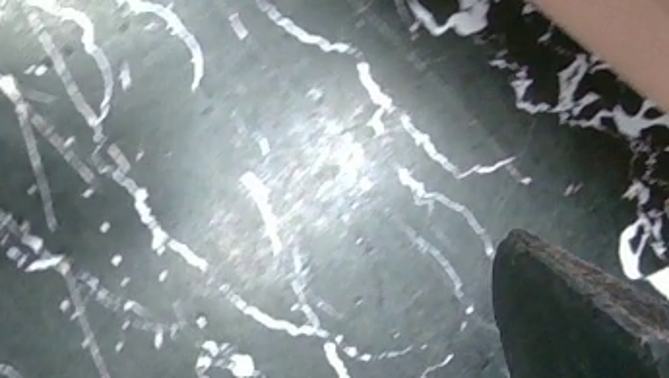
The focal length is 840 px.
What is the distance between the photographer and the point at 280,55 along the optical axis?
0.25m

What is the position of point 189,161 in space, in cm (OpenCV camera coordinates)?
(-4.4, -0.8, 24.8)

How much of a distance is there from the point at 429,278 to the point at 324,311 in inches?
1.48

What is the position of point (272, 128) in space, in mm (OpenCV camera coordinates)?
(-20, -19, 257)

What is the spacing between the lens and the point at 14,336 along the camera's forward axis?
0.24 metres

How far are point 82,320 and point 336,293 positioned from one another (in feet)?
0.26

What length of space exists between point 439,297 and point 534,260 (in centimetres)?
15.5

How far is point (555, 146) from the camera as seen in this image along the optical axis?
295mm

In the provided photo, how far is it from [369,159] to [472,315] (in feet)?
0.22

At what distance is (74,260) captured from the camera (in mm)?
240

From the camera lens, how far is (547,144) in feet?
0.96

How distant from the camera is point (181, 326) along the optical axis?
25.5cm

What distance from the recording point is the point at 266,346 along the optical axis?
266mm

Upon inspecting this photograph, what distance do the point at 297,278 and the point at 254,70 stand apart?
0.218ft

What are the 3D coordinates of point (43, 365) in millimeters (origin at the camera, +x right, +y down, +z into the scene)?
(-85, 52, 241)

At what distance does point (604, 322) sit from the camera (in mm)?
107

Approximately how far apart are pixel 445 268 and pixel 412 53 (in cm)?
7.2

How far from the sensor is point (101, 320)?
24.5 centimetres
